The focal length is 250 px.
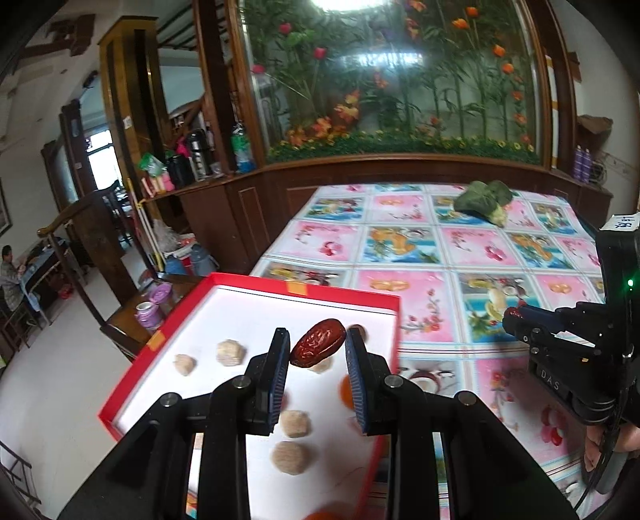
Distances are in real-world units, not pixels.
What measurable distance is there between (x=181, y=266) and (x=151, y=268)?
53.4 cm

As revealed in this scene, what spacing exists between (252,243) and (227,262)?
0.862 feet

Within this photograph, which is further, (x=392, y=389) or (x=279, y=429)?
(x=279, y=429)

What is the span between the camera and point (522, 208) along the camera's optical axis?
1.463 feet

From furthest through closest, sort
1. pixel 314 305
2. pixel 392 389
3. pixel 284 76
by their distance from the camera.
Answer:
pixel 284 76 → pixel 314 305 → pixel 392 389

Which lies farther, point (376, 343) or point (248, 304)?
point (248, 304)

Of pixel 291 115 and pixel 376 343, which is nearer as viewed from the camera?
pixel 376 343

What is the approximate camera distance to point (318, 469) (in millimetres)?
148

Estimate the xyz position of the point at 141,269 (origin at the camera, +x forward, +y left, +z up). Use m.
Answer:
(2.225, 1.939, 0.017)

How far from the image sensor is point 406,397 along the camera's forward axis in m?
0.067

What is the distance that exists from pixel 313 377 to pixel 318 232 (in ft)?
1.017

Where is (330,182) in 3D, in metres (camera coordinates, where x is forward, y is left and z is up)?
(1.346, -0.074, 0.503)

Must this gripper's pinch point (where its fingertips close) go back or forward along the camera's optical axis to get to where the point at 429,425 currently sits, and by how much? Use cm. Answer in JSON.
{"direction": "back", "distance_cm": 7.7}

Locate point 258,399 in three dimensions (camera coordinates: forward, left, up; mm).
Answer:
(71, 19, -42)

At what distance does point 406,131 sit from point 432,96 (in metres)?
0.275

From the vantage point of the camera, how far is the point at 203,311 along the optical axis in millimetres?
313

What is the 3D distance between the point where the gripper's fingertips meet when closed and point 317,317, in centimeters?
15.8

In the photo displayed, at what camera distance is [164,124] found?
1.537m

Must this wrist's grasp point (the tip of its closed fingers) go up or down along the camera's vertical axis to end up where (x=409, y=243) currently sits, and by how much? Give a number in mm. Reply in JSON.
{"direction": "up", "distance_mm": 83}

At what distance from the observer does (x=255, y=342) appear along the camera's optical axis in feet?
0.866

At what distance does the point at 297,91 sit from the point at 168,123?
127.7 centimetres

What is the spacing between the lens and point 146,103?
4.313 ft

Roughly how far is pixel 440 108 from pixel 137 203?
2.235m

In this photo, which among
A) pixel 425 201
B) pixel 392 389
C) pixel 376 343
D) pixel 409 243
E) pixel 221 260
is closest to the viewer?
pixel 392 389

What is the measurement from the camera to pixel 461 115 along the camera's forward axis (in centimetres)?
100.3

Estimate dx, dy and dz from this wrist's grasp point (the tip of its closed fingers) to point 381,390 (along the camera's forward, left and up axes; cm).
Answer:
(-5.6, -2.2, -0.5)

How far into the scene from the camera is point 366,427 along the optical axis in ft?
0.203
